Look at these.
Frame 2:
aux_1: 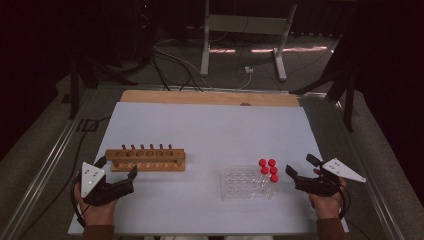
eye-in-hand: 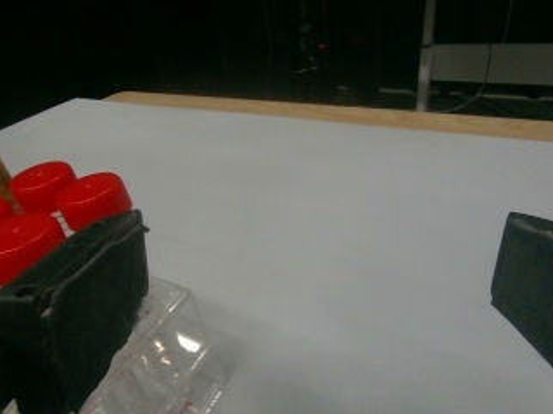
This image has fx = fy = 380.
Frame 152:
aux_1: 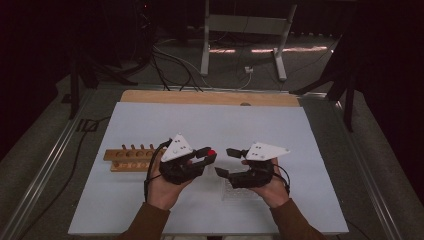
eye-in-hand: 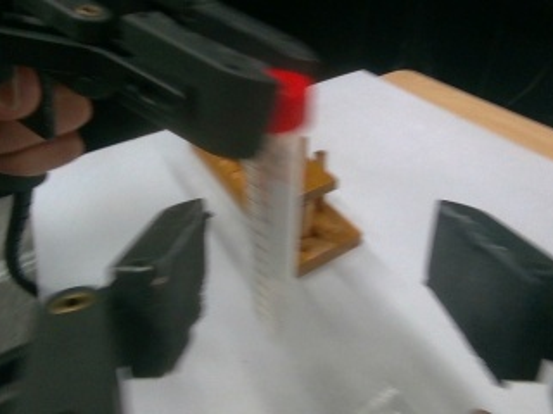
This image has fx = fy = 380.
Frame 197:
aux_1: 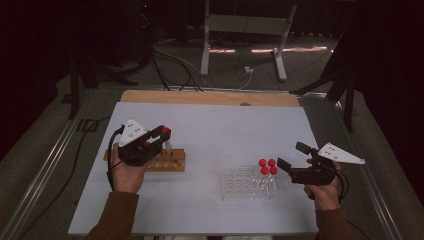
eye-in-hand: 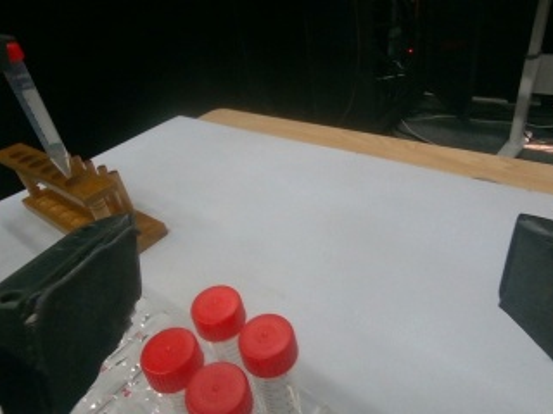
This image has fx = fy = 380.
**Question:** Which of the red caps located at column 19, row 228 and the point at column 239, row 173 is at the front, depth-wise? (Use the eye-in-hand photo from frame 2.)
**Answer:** red caps located at column 19, row 228

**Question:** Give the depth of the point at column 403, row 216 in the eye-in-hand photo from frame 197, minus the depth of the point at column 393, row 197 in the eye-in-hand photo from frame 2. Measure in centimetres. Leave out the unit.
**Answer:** 6.8

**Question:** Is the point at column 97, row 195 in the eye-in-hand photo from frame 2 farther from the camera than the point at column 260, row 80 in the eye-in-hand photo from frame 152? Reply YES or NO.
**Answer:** YES

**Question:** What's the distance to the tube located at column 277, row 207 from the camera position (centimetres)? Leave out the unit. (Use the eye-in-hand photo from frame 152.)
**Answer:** 11.7

